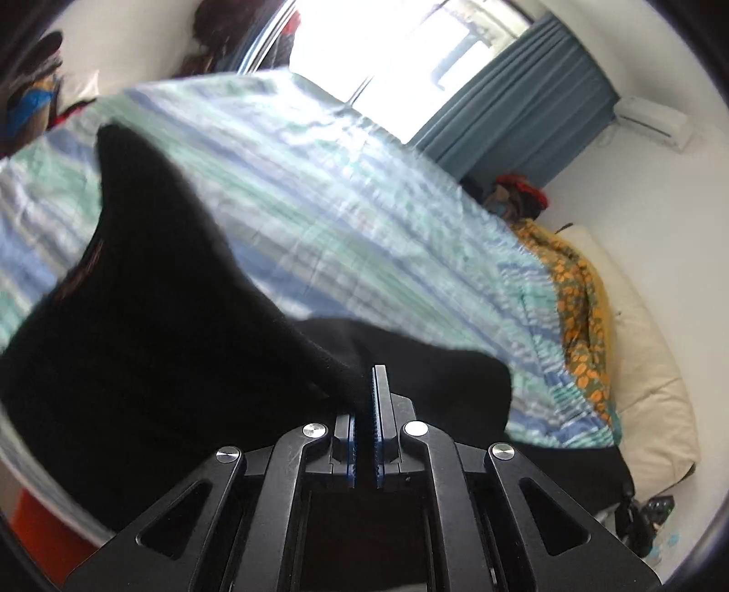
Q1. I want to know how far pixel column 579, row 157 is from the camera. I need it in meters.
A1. 1.792 m or so.

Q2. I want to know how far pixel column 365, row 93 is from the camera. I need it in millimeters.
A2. Close to 2001 mm.

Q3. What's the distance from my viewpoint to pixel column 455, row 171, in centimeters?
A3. About 202.7 cm.

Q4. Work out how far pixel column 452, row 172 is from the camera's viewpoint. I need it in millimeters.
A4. The depth is 2034 mm.

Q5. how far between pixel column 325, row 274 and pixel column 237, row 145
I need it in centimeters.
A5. About 33.3 cm apart.

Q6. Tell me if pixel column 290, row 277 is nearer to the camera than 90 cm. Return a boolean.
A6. True

